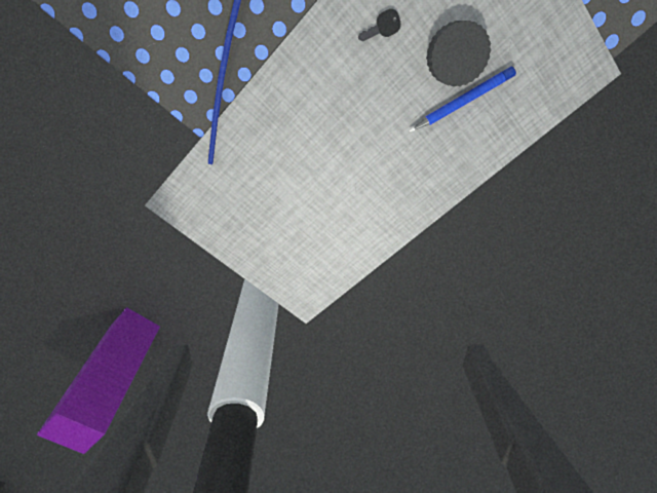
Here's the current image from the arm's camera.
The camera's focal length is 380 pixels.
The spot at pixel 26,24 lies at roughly 1.14 m from the camera.
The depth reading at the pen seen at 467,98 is 0.39 m.
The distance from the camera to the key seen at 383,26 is 0.36 m.
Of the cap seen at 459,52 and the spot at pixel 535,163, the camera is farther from the spot at pixel 535,163.
